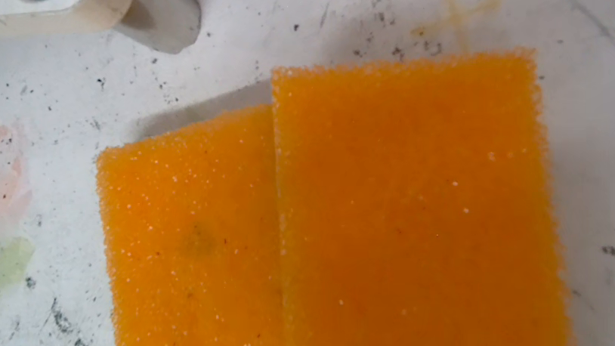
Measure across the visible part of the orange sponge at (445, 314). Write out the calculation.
Real span ~ 6.6 cm
Edge pixels: (286, 325), (565, 307)
Apparent span = sqrt((565 - 286)**2 + (325 - 307)**2) = 280 px
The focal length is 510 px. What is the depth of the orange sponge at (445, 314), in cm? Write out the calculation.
Distance from the camera = focal length * real span / apparent span = 510 * 6.6 / 280 = 12.0 cm
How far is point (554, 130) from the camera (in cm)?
14.1
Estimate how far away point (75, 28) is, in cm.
14.3
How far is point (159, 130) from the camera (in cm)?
19.5
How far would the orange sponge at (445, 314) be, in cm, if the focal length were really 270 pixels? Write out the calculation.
Distance from the camera = focal length * real span / apparent span = 270 * 6.6 / 280 = 6.4 cm
